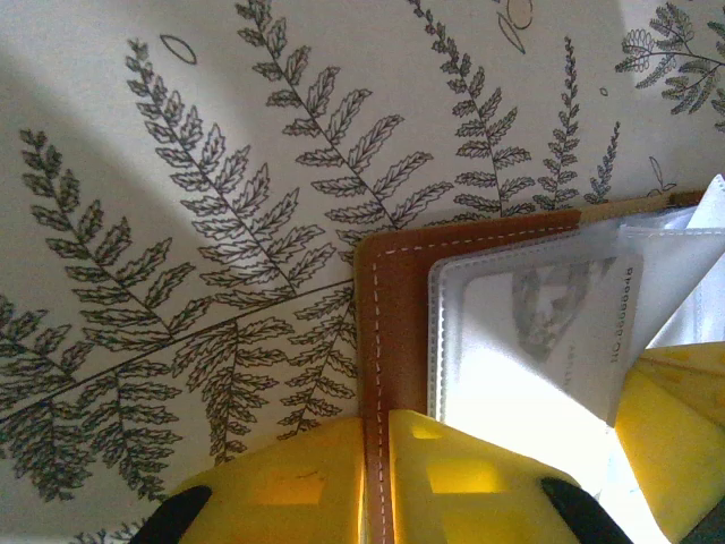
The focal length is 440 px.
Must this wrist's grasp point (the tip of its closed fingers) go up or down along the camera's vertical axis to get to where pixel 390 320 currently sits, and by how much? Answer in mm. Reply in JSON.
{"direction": "up", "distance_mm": 25}

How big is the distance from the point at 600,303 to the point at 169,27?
106 mm

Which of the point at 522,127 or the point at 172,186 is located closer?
the point at 172,186

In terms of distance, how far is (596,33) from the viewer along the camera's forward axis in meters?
0.102

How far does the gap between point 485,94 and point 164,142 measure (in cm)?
6.3

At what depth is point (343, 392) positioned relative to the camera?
0.090 metres

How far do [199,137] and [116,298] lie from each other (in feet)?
0.090

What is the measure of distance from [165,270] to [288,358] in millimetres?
27

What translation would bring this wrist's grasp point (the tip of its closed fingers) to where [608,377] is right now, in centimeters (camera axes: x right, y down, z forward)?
(6.4, -0.6, 2.4)

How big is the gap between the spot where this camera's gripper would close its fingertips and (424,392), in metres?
0.014

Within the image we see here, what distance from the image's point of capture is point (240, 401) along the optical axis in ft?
0.260

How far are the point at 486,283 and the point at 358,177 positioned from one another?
34 millimetres

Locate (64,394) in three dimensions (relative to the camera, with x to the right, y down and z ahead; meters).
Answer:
(-0.045, 0.018, 0.065)

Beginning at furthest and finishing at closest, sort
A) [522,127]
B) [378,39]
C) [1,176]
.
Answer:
[522,127] > [378,39] > [1,176]

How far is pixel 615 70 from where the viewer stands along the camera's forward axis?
10.8cm

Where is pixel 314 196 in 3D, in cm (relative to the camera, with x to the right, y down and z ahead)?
(-0.9, -1.3, 7.7)

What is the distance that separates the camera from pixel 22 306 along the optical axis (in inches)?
2.37

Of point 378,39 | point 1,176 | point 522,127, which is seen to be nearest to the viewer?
point 1,176

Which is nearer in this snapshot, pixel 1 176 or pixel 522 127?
pixel 1 176

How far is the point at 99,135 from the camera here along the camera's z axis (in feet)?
0.198

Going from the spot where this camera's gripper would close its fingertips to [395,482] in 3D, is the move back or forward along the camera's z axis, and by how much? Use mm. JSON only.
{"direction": "back", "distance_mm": 26}

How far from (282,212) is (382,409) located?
45 millimetres

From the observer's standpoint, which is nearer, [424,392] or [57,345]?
[57,345]

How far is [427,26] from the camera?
0.081 metres

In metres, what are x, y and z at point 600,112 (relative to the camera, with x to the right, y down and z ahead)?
(0.058, -0.040, 0.109)

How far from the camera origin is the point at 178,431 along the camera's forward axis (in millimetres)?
75

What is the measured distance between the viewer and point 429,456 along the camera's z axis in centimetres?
7.1
